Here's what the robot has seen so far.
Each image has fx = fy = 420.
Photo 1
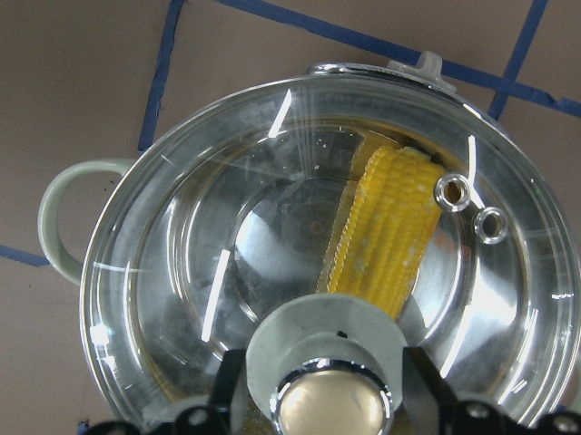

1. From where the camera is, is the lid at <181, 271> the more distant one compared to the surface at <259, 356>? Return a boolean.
True
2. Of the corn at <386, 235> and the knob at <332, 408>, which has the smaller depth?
knob
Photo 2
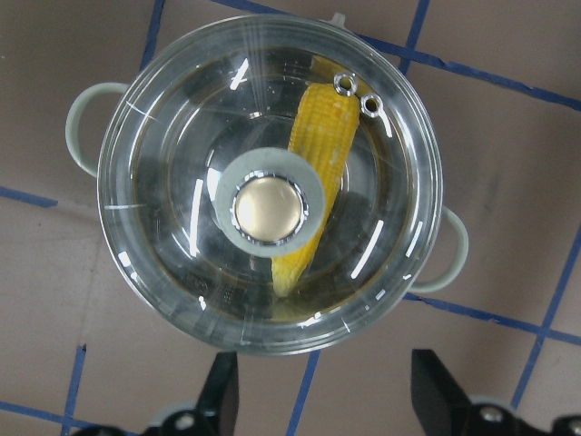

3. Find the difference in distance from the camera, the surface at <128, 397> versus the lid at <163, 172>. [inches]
5.0
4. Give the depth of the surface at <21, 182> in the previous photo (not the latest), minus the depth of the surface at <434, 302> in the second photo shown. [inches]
-4.8
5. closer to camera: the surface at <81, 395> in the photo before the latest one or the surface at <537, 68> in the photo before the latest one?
surface at <537, 68> in the photo before the latest one
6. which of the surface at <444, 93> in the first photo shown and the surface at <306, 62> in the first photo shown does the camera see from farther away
surface at <306, 62> in the first photo shown
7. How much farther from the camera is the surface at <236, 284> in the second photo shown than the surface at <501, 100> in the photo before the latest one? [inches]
2.3
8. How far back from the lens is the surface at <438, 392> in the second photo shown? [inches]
4.8
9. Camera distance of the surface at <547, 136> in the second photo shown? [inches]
16.9
